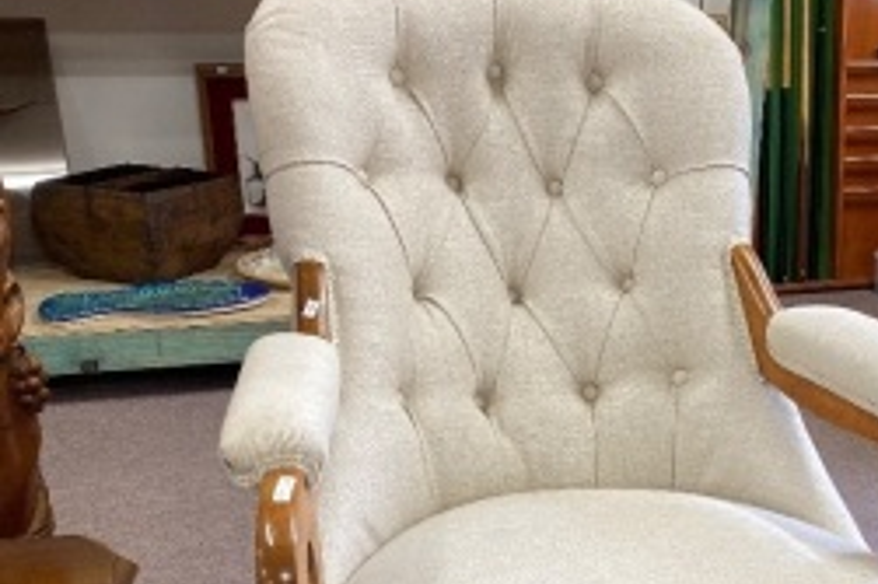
Prompt: Which of these two is further from the camera: the point at (393,103), the dark object on table at (138,222)?
(1) the dark object on table at (138,222) (2) the point at (393,103)
Response: 1

Prompt: Give me the depth of the tufted seat back.
(1) 417 centimetres (2) 98 centimetres (3) 47 centimetres (4) 202 centimetres
Response: 4

Prompt: Give the depth of the point at (491,218) relative to the camera.
(1) 51 centimetres (2) 102 centimetres (3) 26 centimetres (4) 201 centimetres
Response: 4

Prompt: I'd like the distance from the camera to the point at (61,554).
(1) 184 centimetres (2) 306 centimetres
Response: 1

